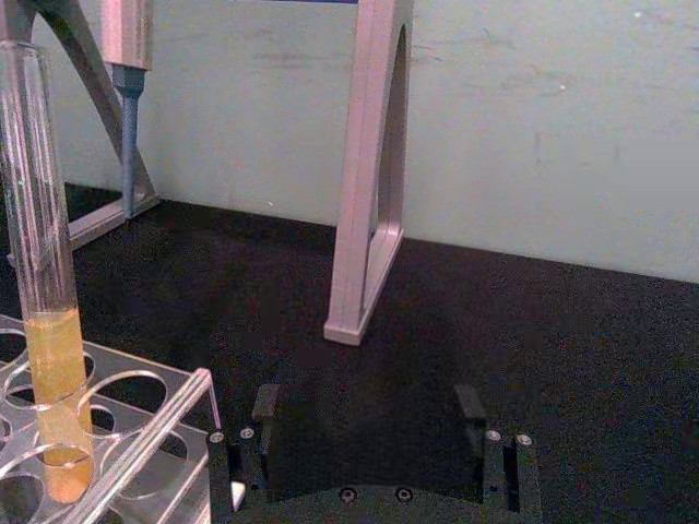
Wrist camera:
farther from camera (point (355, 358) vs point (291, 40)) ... Point (291, 40)
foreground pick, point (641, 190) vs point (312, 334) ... Point (312, 334)
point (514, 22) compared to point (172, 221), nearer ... Point (514, 22)
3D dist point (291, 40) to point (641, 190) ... 13.0 inches
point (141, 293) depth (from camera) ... 13.4 inches
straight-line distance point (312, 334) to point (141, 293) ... 5.8 inches
